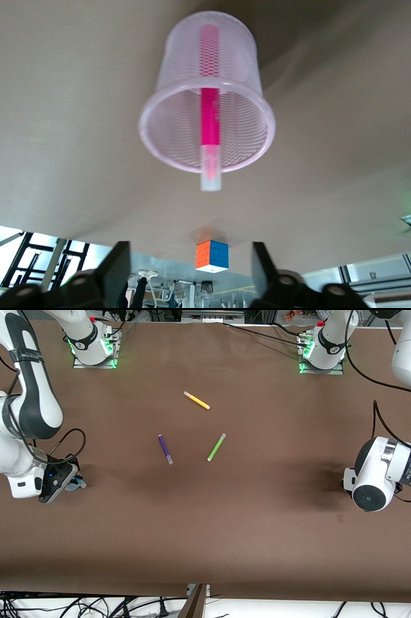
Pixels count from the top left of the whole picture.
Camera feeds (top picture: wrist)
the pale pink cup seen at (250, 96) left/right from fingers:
right: 3.4 centimeters
